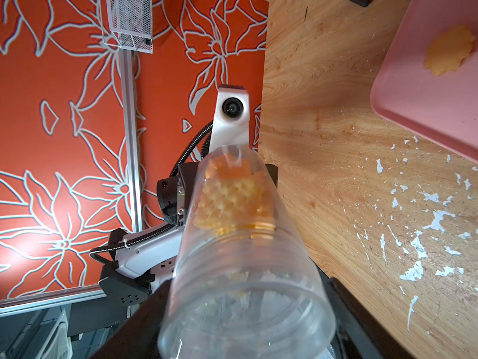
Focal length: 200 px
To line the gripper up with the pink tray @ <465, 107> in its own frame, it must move 0.053 meters up.
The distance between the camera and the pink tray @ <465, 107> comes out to 0.210 meters.
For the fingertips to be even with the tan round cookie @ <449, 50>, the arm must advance 0.182 meters.
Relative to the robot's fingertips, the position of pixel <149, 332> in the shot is lower.
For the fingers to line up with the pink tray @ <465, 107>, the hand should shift 0.223 meters right.
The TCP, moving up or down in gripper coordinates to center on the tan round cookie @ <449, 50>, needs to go 0.103 meters up.
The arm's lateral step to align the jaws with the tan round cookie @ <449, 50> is 0.206 meters right.
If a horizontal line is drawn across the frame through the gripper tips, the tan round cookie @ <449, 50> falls above it.
